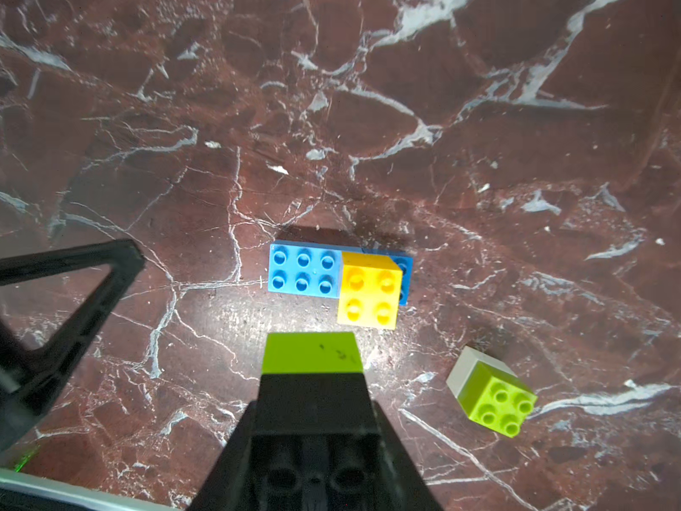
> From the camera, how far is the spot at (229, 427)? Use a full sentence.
The depth of the spot at (229, 427) is 23.8 centimeters.
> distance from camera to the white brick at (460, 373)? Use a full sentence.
Seen from the camera, the white brick at (460, 373) lies at a depth of 22.3 centimeters.
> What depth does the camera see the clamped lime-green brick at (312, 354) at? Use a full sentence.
From the viewpoint of this photo, the clamped lime-green brick at (312, 354) is 9.4 centimeters away.
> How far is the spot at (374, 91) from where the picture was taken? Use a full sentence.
From the lens, the spot at (374, 91) is about 19.3 centimeters away.
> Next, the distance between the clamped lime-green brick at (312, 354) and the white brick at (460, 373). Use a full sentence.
The actual distance between the clamped lime-green brick at (312, 354) and the white brick at (460, 373) is close to 16.8 centimeters.
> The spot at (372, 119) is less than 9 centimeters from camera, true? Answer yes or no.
no
